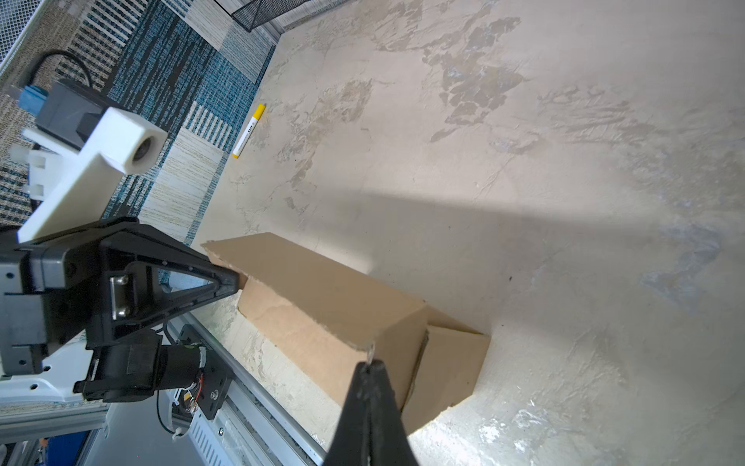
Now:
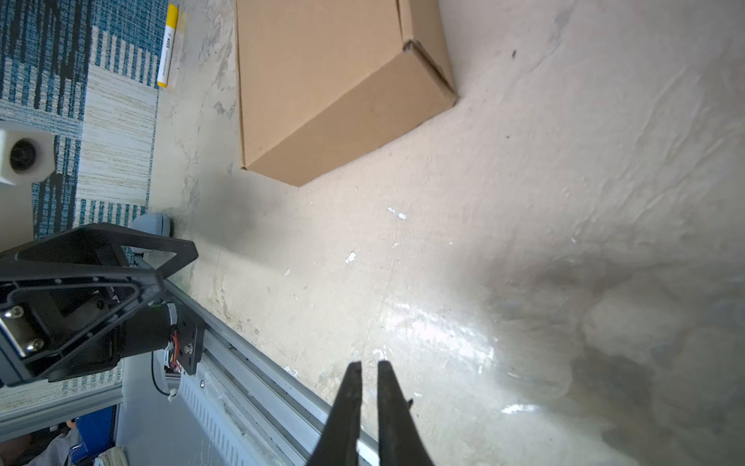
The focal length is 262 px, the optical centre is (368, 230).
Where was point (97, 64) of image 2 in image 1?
[186, 128]
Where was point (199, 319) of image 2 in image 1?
[228, 369]
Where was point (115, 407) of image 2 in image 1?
[89, 433]
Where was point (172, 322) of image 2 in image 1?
[201, 364]
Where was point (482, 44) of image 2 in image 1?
[493, 263]
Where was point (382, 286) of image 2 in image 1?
hidden
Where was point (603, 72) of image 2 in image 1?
[554, 312]
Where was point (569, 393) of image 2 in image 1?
out of view
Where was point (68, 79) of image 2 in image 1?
hidden
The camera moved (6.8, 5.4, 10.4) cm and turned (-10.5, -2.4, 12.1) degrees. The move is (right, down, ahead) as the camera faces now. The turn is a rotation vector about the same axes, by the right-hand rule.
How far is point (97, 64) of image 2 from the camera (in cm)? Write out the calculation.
Same point in image 1: (186, 128)
Lens distortion: small, but non-square pixels can throw off triangulation
Depth by eye ≈ 53.5 cm
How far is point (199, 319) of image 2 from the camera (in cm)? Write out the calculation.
Same point in image 1: (228, 369)
Lens distortion: small, but non-square pixels can throw off triangulation
Depth by eye ≈ 36.1 cm
